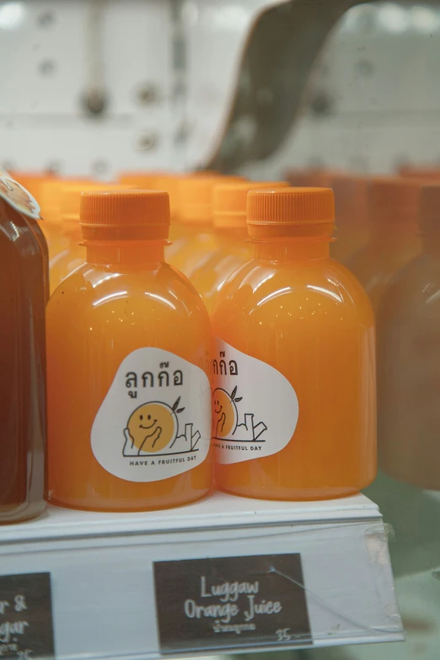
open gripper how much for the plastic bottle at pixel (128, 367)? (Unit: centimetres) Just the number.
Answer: 7.0
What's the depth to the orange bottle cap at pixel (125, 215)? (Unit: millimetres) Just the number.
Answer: 560
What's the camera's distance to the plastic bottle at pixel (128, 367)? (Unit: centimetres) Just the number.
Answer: 55.7
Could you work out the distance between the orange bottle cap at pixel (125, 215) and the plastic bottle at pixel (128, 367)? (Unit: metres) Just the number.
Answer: 0.066
